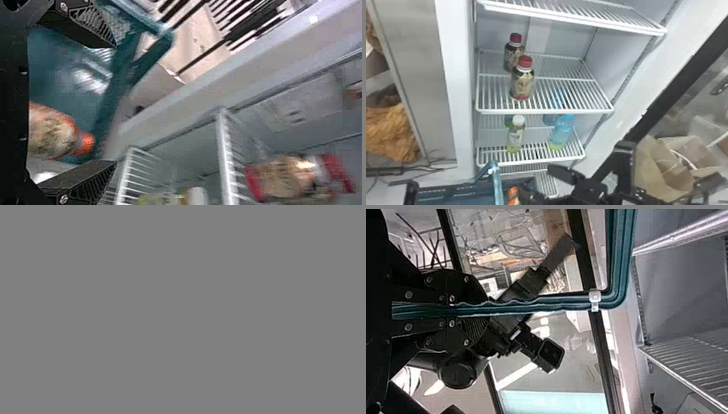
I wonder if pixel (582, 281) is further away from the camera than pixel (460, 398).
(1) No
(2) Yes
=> 1
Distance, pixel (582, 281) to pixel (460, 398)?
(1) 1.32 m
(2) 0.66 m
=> 1
